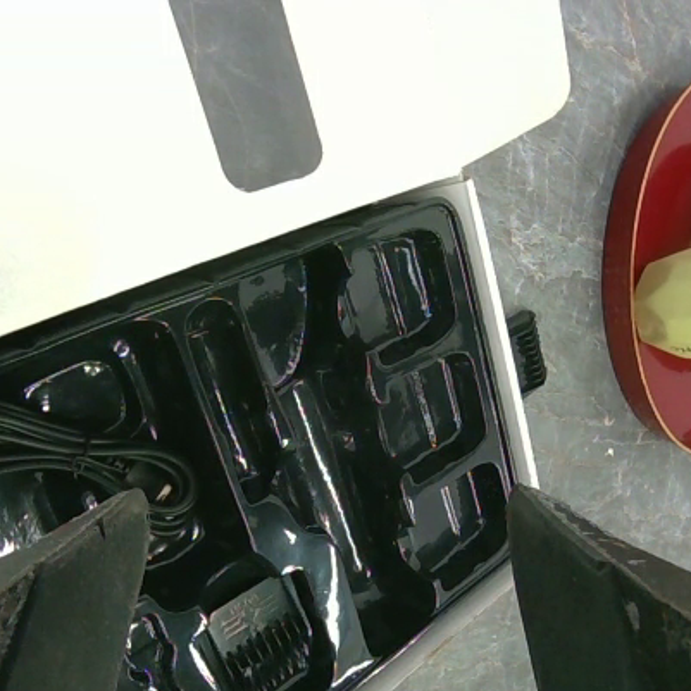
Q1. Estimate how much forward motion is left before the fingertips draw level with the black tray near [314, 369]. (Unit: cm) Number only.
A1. 13.4

